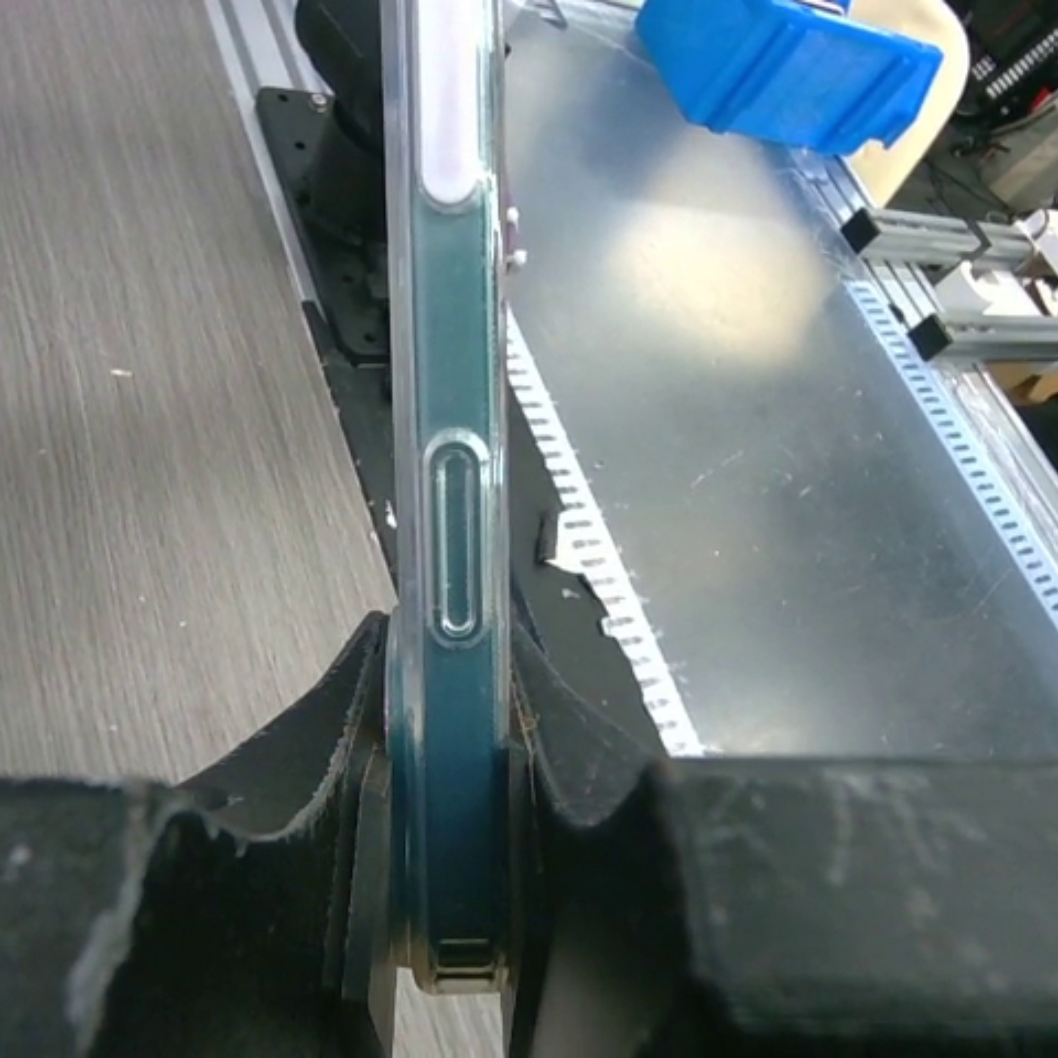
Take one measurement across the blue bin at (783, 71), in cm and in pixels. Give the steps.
Physical size ≈ 23.0 cm
Opposite edges: (662, 77), (933, 77)
Size in pixels = 933 − 662 = 271 px
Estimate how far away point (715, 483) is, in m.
0.508
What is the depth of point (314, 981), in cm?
6.1
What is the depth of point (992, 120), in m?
3.279
